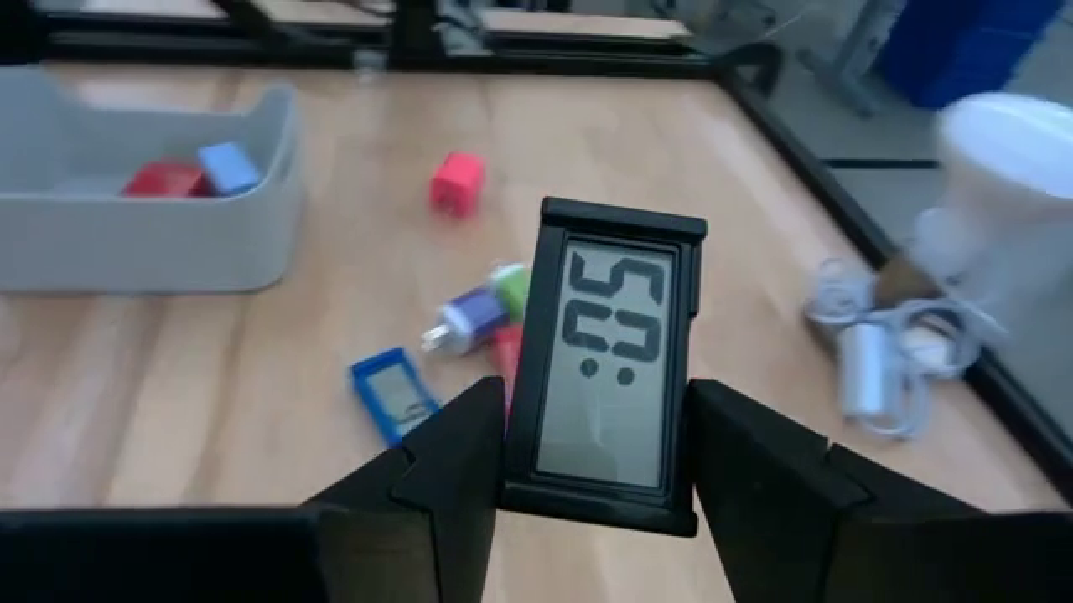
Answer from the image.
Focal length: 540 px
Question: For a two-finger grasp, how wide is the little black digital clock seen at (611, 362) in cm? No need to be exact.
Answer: The true width of the little black digital clock seen at (611, 362) is 3 centimetres.

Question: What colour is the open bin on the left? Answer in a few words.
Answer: It is light grey.

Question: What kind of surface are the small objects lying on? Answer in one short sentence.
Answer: They are on a light wooden tabletop.

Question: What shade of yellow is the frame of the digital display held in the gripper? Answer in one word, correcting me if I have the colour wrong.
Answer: Black

